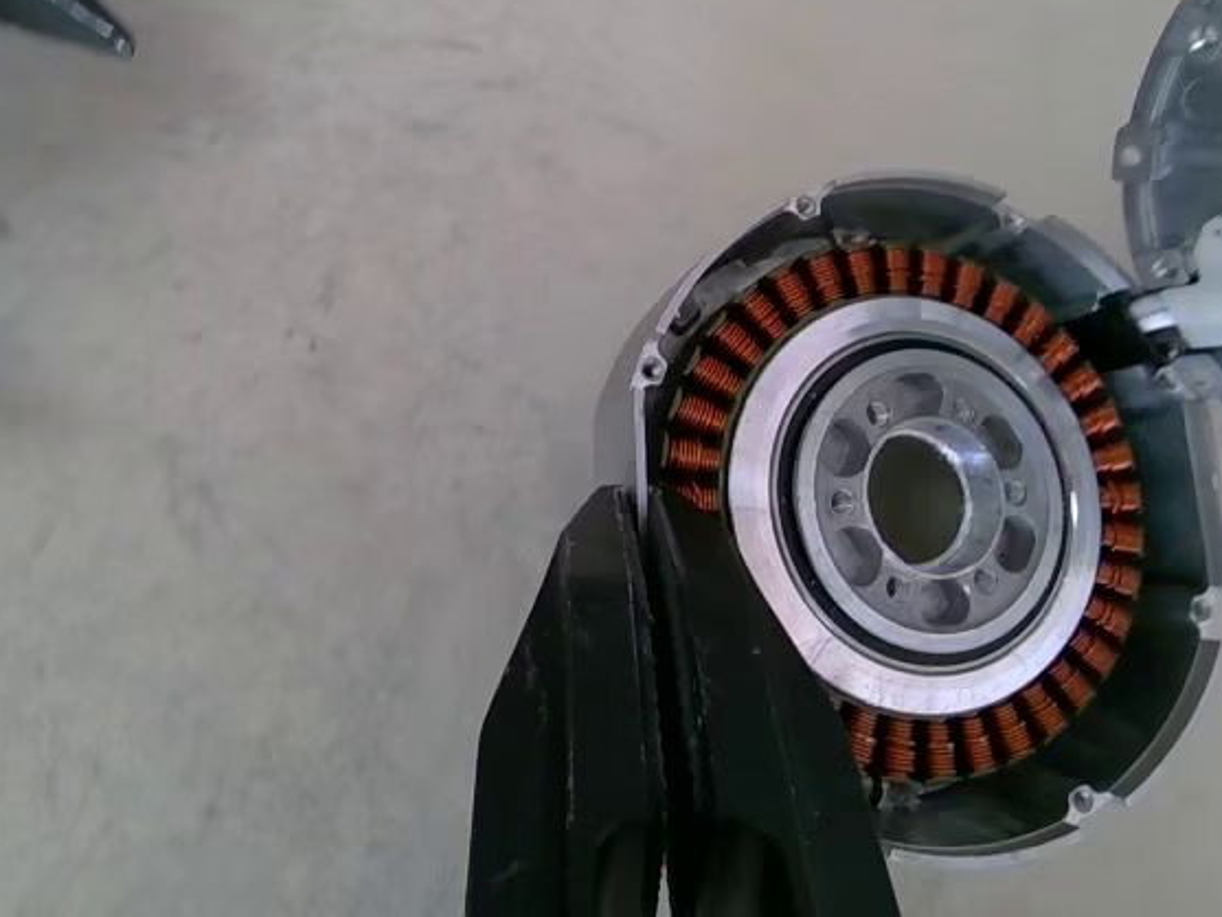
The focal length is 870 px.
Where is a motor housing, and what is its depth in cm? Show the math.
Pixel: (920, 503)
Edges: (749, 230), (1162, 759)
Apparent size = sqrt((1162 - 749)**2 + (759 - 230)**2) = 671 px
Physical size ~ 8.4 cm
Depth = focal length * physical size / apparent size = 870 * 8.4 / 671 = 10.9 cm
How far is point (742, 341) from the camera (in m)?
0.12
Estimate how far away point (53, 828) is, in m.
0.15
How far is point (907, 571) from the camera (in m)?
0.11
